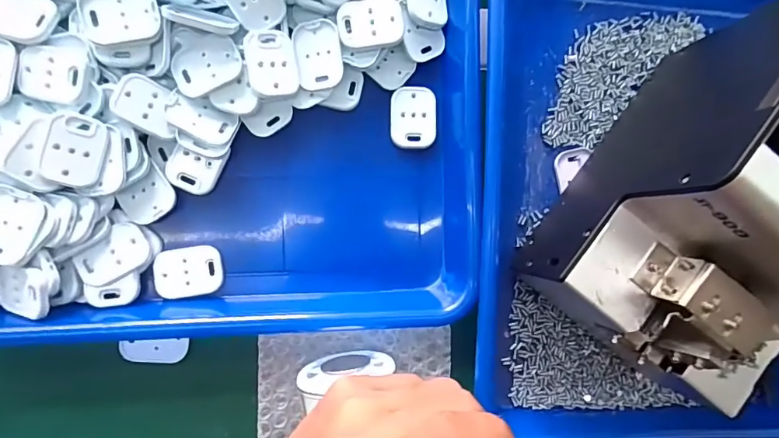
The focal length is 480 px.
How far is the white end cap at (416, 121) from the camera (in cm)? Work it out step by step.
Edge pixels: (413, 86), (413, 149)
Actual span ≈ 4.1 cm
Apparent span = 149 − 86 = 63 px
Depth = focal length × actual span ÷ apparent span = 480 × 4.1 ÷ 63 = 31.2 cm
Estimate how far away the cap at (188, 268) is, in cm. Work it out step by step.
Edge pixels: (152, 272), (223, 272)
Actual span ≈ 4.4 cm
Apparent span = 223 − 152 = 71 px
Depth = focal length × actual span ÷ apparent span = 480 × 4.4 ÷ 71 = 29.7 cm
